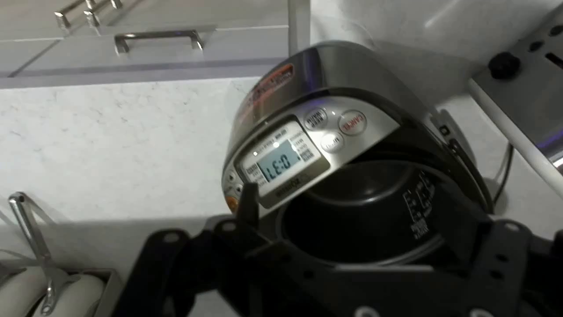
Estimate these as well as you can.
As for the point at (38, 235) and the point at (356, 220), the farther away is the point at (38, 235).
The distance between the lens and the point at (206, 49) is 21.7 inches.
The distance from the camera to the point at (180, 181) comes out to 21.8 inches.
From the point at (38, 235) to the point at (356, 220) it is 22.7 inches.
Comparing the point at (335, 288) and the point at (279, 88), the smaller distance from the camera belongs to the point at (335, 288).
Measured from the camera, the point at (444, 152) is 12.3 inches away.
